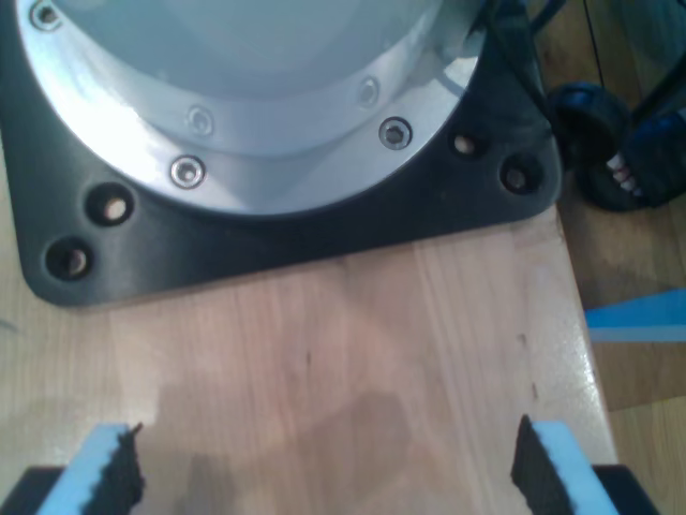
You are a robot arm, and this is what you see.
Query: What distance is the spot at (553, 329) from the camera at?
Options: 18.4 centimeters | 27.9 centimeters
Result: 18.4 centimeters
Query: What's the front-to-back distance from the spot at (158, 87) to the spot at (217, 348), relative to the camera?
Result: 2.9 centimeters
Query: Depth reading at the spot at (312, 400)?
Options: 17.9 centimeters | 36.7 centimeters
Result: 17.9 centimeters
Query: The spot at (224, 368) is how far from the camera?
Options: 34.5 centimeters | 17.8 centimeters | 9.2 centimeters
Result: 17.8 centimeters
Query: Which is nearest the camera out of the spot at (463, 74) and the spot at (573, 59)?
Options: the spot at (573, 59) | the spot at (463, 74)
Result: the spot at (463, 74)
